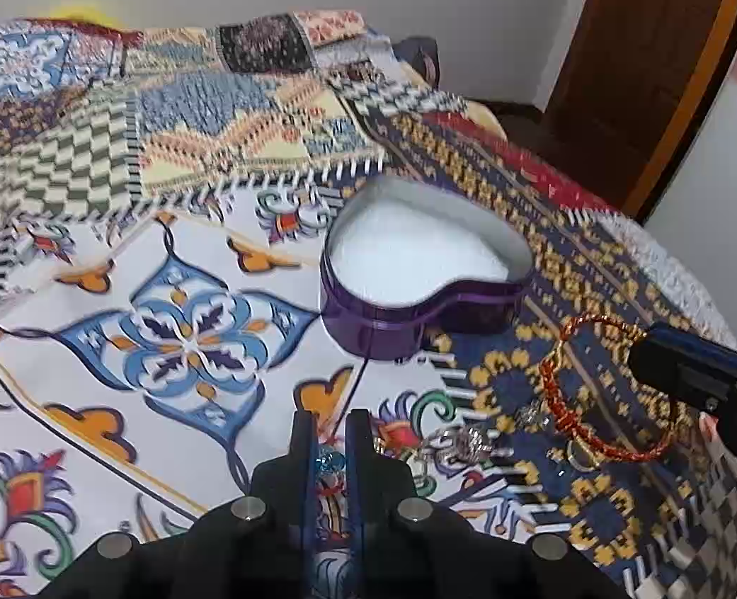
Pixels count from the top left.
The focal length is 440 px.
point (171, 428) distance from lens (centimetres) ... 13.4
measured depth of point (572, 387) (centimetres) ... 18.9
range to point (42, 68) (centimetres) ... 38.0
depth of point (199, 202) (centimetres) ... 24.1
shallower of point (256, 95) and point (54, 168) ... point (54, 168)
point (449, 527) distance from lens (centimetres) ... 7.3
